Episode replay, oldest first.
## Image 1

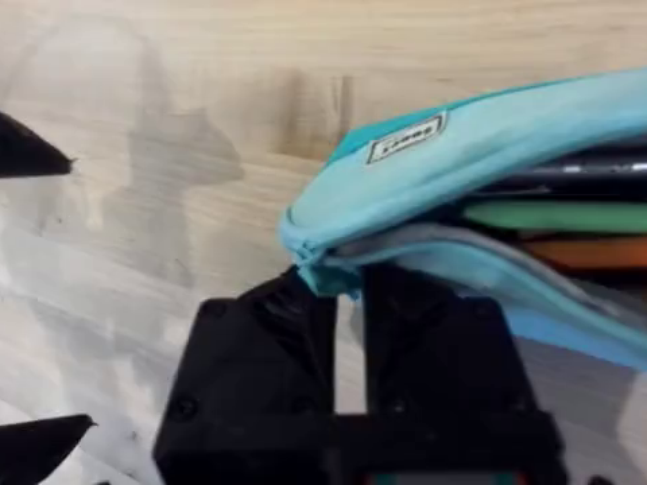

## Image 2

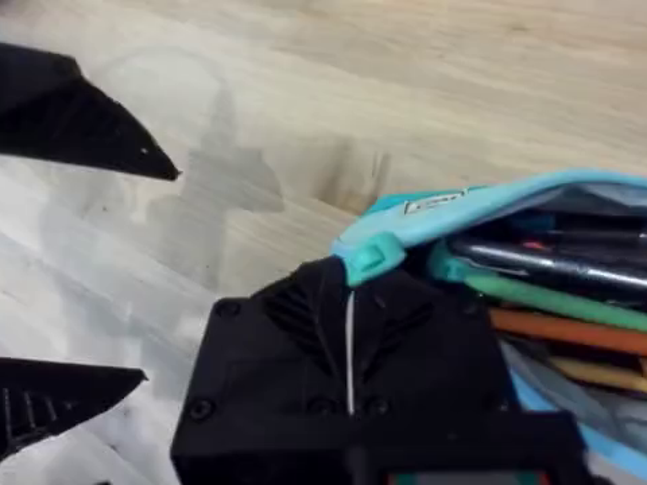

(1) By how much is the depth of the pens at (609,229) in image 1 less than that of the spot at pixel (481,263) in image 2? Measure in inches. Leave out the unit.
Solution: 2.3
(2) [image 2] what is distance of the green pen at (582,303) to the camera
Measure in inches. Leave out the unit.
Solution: 8.7
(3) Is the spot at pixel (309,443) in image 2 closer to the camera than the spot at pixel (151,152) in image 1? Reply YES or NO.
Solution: YES
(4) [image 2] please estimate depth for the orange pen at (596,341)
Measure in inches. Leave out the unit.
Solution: 8.6
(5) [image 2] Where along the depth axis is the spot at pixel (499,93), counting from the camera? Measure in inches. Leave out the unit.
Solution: 11.7
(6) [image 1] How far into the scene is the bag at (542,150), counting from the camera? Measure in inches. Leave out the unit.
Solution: 6.3
